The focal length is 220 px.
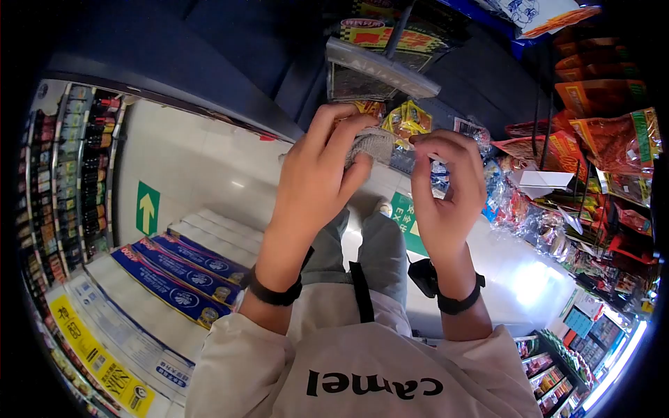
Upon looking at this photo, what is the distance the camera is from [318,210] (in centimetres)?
18.2

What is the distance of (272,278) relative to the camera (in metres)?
0.207

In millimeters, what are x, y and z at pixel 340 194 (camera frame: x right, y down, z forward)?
(-1, -11, 184)

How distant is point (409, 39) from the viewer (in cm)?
19.9

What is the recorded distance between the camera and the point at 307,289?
17.08 inches

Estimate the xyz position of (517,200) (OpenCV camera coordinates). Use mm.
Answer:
(1073, -42, 983)

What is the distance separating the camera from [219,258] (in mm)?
809

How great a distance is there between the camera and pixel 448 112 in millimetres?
922

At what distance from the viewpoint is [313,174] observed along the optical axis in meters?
0.162

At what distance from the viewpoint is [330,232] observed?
839 millimetres

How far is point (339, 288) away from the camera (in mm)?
435

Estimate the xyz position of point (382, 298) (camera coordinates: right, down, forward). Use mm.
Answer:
(96, 214, 467)
